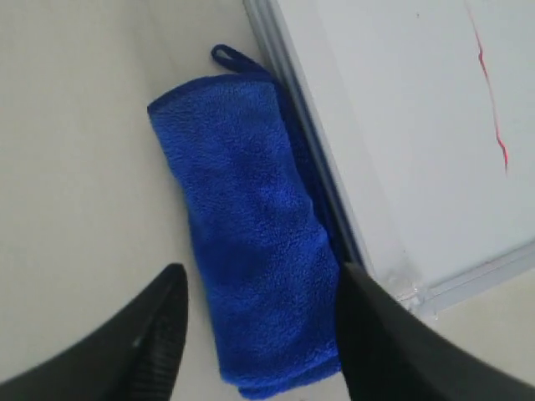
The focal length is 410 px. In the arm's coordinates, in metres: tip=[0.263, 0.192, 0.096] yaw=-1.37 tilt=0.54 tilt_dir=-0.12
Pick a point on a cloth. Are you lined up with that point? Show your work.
Cloth: pixel (266, 261)
Where the gripper would land: (232, 276)
Gap right in the image ~ 0.014 m
Gap up in the image ~ 0.007 m
Image right, in the arm's axes = (cos(yaw), sin(yaw)) = (cos(-1.37), sin(-1.37)) = (0.199, -0.980)
Image up, in the arm's axes = (-sin(yaw), cos(yaw)) = (0.980, 0.199)
Move = gap right * image right + gap up * image up = 0.014 * (0.199, -0.980) + 0.007 * (0.980, 0.199) = (0.010, -0.012) m
New position = tip + move = (0.263, 0.192) + (0.010, -0.012) = (0.273, 0.180) m
Length of the move = sqrt(0.010**2 + (-0.012)**2) = 0.016 m
Lined up (within 0.02 m)? 0.016 < 0.02, so yes
